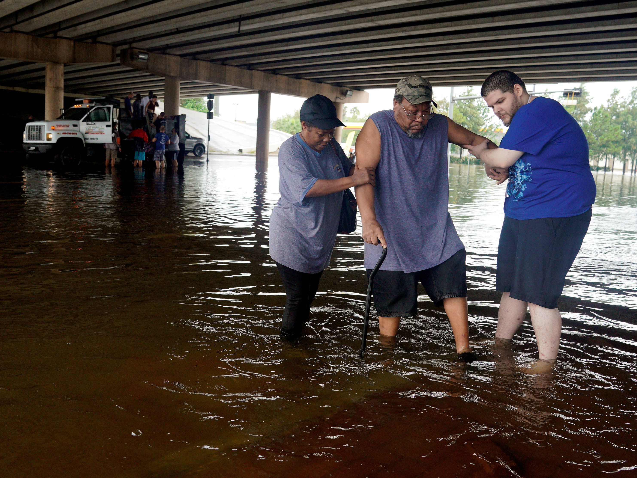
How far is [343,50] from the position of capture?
2168 cm

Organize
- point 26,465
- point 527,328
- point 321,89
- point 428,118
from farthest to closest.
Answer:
point 321,89 → point 527,328 → point 428,118 → point 26,465

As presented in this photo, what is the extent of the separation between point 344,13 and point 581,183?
1439cm

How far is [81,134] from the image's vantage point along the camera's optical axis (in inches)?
761

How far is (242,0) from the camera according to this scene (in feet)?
54.0

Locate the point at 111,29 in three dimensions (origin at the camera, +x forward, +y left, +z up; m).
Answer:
(21.84, 8.11, 8.22)

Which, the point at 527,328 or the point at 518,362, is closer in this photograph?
the point at 518,362

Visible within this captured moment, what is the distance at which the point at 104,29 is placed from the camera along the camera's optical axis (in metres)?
22.3

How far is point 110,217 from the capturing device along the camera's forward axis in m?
8.11

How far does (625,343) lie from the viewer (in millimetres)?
3890

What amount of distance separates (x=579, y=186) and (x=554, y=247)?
0.37 m

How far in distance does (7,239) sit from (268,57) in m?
20.3

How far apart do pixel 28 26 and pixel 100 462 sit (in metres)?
23.7

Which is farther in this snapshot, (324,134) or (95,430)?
(324,134)

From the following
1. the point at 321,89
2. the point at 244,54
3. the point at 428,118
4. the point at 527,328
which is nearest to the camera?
the point at 428,118

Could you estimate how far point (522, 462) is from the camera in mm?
2288

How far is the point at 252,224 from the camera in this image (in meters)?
8.37

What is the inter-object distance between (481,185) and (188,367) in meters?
19.5

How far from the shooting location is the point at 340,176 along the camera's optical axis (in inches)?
139

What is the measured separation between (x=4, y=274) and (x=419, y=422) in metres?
3.84

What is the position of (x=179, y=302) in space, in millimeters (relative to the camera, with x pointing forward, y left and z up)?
(4270, 1064, -488)

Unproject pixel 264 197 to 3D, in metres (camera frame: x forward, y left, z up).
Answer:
(12.42, 1.20, 0.91)

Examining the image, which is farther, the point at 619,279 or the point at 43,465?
the point at 619,279
